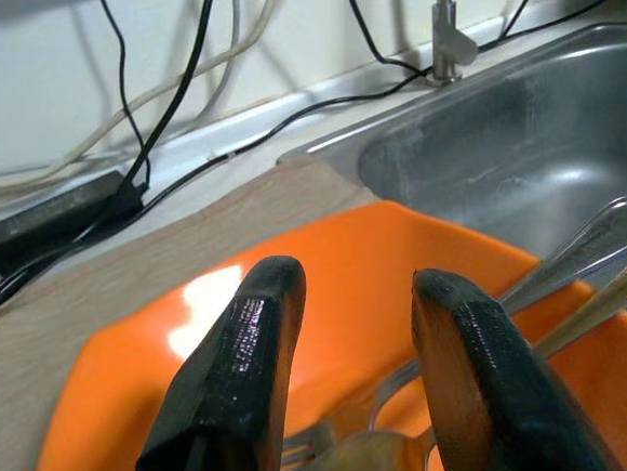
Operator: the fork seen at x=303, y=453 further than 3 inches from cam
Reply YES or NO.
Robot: YES
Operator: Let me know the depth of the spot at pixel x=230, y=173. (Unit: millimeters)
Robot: 448 millimeters
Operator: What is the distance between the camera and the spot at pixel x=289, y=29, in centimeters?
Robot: 48.3 centimeters
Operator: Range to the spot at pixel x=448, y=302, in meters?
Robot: 0.078 meters
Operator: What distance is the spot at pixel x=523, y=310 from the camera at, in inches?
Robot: 6.0 inches
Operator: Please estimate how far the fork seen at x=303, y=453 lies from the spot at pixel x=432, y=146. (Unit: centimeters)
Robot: 41.9 centimeters
